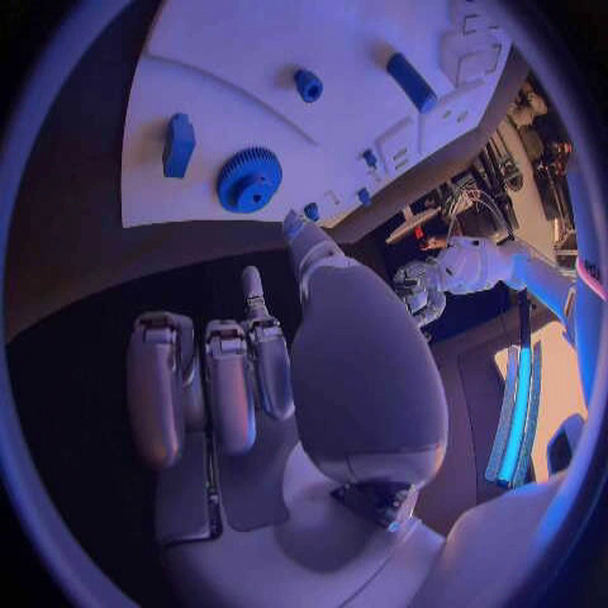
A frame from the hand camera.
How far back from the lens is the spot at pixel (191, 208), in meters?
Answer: 0.131 meters
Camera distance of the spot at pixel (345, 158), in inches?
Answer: 6.9 inches
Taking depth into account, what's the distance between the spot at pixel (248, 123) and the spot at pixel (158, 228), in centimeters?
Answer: 11.6 centimeters
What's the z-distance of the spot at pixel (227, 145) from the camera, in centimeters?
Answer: 9.7 centimeters
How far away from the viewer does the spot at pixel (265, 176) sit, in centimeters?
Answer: 12.5 centimeters
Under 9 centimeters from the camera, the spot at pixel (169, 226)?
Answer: no
